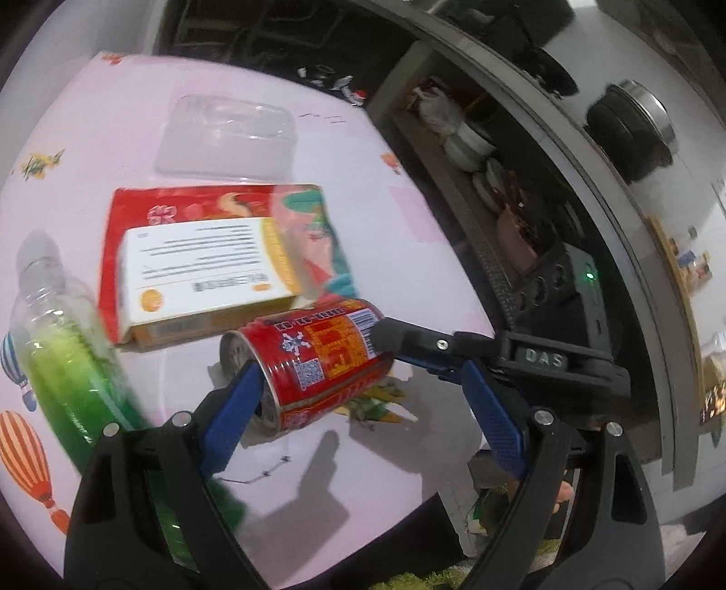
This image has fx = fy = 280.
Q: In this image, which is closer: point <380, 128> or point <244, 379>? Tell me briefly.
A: In the comparison between point <380, 128> and point <244, 379>, the closer to the camera is point <244, 379>.
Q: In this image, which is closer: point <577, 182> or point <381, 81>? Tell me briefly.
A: In the comparison between point <577, 182> and point <381, 81>, the closer to the camera is point <577, 182>.
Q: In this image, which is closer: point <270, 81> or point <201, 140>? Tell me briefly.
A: In the comparison between point <270, 81> and point <201, 140>, the closer to the camera is point <201, 140>.
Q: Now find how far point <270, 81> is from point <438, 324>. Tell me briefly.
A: From point <438, 324> to point <270, 81> it is 18.6 inches.
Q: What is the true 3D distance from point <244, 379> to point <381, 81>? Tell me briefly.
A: In the real scene, point <244, 379> and point <381, 81> are separated by 54.4 inches, point to point.
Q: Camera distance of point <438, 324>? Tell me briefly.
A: In camera coordinates, point <438, 324> has a depth of 11.6 inches.
